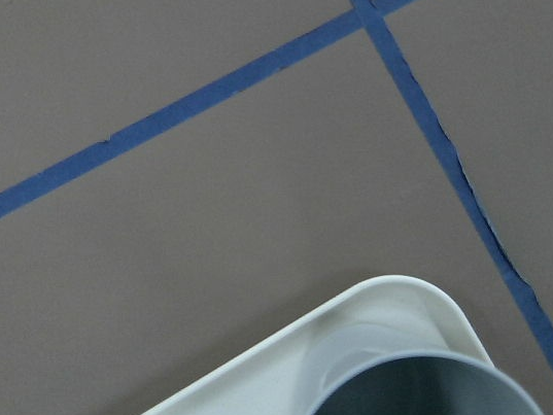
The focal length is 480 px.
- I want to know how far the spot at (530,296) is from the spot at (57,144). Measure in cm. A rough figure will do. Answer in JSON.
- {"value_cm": 23}
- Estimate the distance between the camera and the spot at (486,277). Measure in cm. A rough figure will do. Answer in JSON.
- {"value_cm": 22}
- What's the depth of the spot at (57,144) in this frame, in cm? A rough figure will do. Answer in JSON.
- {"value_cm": 21}
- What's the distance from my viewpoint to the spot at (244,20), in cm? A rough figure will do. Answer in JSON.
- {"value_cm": 22}
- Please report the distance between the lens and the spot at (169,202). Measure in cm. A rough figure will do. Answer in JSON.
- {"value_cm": 21}
